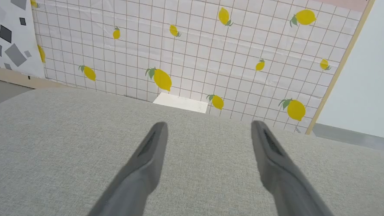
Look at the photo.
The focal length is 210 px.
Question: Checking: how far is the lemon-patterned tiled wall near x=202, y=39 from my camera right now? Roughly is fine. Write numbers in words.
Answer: seventy-seven centimetres

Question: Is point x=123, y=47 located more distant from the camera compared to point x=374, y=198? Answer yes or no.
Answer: yes

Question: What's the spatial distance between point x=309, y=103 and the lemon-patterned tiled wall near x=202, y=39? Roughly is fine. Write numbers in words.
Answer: forty-seven centimetres

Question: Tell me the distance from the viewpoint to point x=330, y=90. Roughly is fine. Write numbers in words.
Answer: seventy-seven centimetres

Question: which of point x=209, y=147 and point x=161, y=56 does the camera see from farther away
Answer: point x=161, y=56

